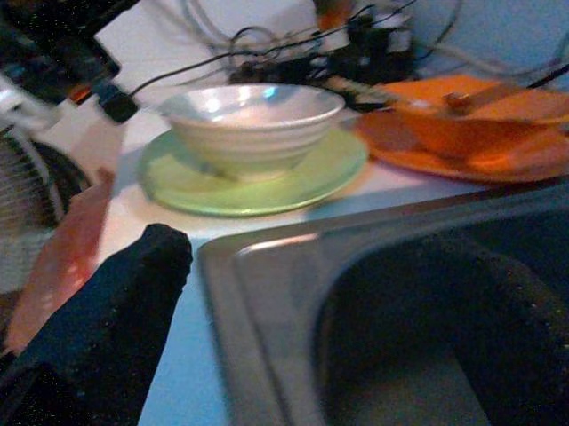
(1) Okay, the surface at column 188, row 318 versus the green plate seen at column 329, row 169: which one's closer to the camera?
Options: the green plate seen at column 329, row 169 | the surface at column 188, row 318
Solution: the surface at column 188, row 318
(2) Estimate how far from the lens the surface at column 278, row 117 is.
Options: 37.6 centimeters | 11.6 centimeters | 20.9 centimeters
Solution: 37.6 centimeters
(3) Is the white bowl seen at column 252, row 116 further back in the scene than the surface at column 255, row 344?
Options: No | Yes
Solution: Yes
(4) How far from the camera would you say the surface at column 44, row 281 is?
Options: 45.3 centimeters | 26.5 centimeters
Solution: 45.3 centimeters
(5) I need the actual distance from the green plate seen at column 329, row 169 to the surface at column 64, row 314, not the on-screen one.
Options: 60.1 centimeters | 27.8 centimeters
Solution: 27.8 centimeters
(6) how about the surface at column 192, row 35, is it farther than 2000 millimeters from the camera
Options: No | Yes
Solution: No
